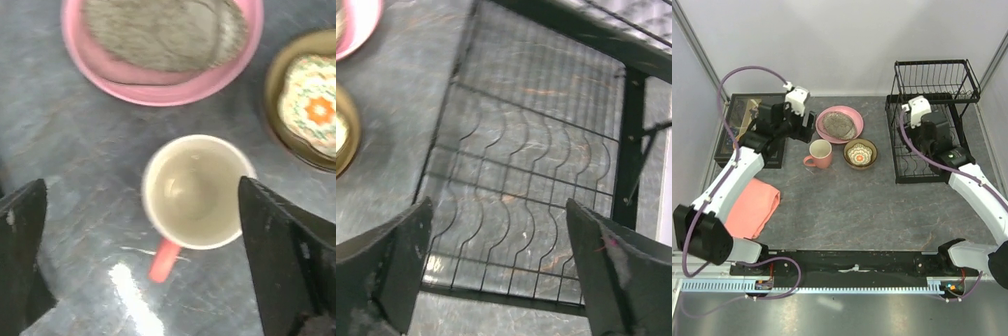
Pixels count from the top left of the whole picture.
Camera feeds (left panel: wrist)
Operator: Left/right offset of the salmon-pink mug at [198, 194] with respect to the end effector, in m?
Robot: For the salmon-pink mug at [198, 194]: 0.045 m to the right.
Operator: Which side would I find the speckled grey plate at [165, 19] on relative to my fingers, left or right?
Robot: Right, judging by the image.
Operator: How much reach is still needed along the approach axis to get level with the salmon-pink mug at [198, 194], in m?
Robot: About 0.086 m, forward only.
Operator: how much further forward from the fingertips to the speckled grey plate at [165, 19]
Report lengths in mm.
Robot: Close to 272 mm.
